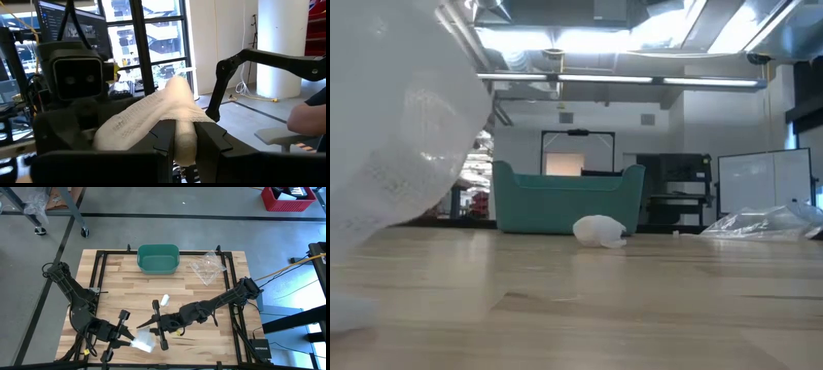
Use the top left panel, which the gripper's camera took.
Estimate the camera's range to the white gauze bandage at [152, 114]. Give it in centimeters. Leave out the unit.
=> 11
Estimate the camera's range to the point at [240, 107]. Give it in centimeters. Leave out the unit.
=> 285
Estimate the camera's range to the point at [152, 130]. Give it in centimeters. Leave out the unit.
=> 8
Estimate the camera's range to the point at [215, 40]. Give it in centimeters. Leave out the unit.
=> 326
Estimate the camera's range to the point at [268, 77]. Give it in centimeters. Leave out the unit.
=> 294
